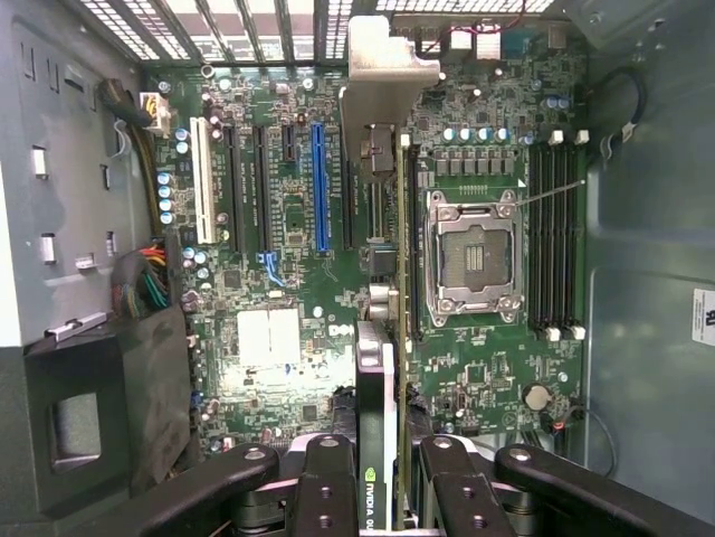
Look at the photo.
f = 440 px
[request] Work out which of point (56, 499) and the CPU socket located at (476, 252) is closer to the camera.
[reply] point (56, 499)
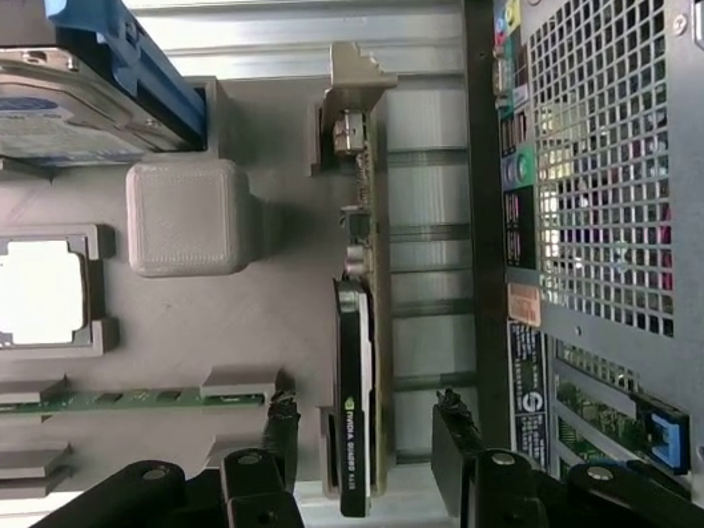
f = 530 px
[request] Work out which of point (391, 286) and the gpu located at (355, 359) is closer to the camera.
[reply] gpu located at (355, 359)
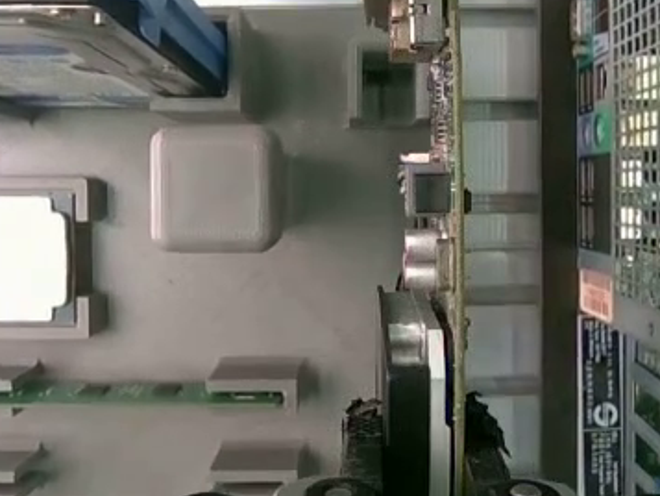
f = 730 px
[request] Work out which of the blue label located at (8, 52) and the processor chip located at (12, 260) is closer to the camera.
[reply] blue label
